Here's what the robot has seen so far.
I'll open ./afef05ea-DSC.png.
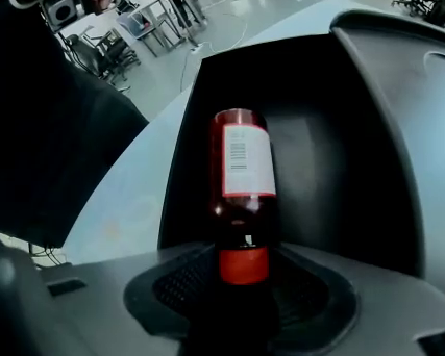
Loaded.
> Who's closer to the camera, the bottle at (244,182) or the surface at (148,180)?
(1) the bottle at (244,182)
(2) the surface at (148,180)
(1) the bottle at (244,182)
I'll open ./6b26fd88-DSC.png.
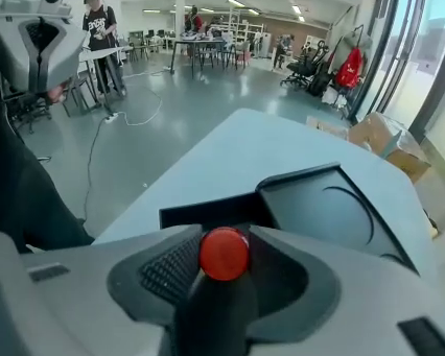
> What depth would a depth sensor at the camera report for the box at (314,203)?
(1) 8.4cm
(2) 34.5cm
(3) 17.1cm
(3) 17.1cm
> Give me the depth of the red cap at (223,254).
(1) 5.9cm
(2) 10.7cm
(2) 10.7cm
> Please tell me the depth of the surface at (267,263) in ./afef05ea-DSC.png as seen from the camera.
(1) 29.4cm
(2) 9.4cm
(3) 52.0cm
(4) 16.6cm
(2) 9.4cm
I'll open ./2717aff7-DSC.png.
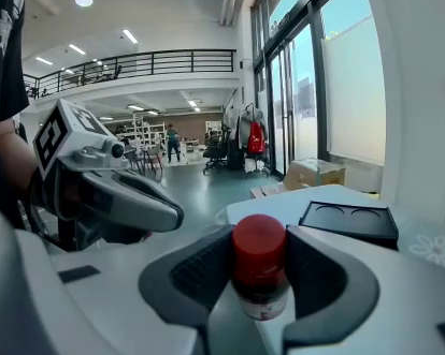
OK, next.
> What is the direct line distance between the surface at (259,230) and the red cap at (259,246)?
1.0cm.
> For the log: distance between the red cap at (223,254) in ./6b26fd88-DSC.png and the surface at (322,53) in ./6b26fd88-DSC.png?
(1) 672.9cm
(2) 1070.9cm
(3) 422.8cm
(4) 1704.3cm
(3) 422.8cm
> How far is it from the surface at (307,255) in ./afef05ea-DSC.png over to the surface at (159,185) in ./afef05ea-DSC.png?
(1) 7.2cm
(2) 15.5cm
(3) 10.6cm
(2) 15.5cm
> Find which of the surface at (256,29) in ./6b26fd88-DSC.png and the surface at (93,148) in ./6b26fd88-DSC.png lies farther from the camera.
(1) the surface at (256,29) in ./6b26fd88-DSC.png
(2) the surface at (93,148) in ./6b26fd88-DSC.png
(1) the surface at (256,29) in ./6b26fd88-DSC.png
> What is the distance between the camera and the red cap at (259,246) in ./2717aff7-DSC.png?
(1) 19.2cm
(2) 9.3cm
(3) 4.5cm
(2) 9.3cm
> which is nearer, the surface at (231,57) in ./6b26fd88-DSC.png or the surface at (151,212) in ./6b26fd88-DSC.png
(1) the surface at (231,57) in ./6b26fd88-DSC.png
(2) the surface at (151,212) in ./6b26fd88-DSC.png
(2) the surface at (151,212) in ./6b26fd88-DSC.png
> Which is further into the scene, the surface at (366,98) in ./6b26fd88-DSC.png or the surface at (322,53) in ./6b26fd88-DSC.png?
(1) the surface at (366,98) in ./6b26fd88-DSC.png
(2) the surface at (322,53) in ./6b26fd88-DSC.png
(2) the surface at (322,53) in ./6b26fd88-DSC.png
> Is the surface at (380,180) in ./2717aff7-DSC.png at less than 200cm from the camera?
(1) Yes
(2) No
(1) Yes
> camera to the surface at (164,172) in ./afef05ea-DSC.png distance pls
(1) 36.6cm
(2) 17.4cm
(2) 17.4cm
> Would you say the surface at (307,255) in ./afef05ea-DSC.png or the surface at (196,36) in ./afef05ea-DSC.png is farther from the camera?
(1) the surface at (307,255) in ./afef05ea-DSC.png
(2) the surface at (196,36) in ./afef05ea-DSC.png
(2) the surface at (196,36) in ./afef05ea-DSC.png
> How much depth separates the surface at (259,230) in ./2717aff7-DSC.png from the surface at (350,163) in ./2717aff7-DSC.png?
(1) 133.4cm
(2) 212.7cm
(1) 133.4cm
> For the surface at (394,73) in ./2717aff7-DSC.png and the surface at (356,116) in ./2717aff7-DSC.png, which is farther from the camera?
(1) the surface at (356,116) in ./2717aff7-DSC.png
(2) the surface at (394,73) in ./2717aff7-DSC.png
(1) the surface at (356,116) in ./2717aff7-DSC.png
